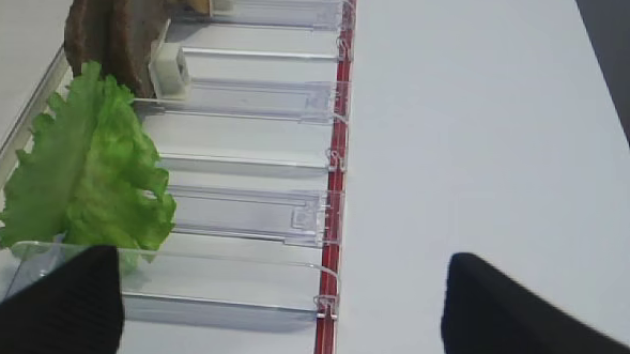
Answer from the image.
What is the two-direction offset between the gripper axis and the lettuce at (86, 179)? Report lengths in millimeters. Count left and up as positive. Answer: (112, -45)
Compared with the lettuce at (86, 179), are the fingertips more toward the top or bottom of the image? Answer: bottom
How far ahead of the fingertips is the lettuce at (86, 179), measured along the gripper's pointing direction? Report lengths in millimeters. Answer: 165
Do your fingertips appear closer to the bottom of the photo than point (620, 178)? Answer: yes
